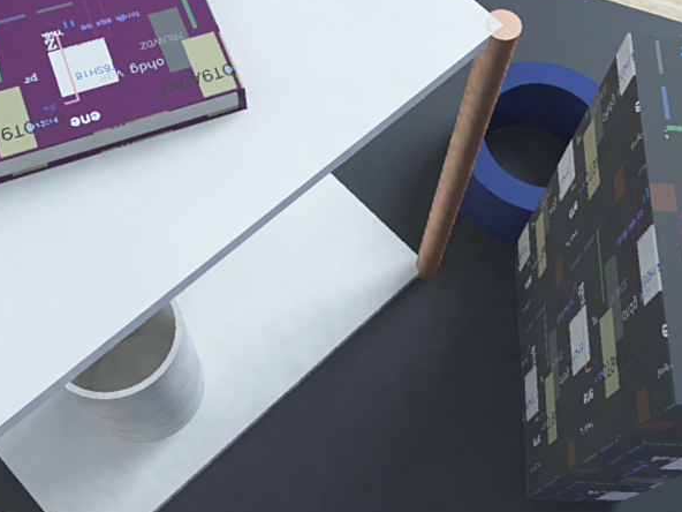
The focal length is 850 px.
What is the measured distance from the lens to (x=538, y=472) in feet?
1.483

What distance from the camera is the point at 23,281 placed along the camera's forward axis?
270 mm

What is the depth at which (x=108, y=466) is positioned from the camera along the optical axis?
18.46 inches

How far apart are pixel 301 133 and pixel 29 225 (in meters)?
0.094

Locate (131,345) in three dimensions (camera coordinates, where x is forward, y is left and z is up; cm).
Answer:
(49.3, 12.0, -5.1)

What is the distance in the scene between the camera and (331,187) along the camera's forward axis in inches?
21.45

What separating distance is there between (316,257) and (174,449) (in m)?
0.140

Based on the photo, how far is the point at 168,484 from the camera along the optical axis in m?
0.466

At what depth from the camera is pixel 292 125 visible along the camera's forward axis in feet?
0.974

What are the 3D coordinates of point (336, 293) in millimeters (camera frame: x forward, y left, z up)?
(515, 2, -23)

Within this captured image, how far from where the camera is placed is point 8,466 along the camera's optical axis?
46.7 centimetres

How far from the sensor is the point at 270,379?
49.2cm

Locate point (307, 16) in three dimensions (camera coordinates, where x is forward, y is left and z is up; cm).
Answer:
(31.6, 1.3, 8.9)

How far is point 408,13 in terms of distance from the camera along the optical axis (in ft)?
1.046

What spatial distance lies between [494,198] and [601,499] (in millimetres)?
183

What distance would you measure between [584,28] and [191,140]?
41.6 cm
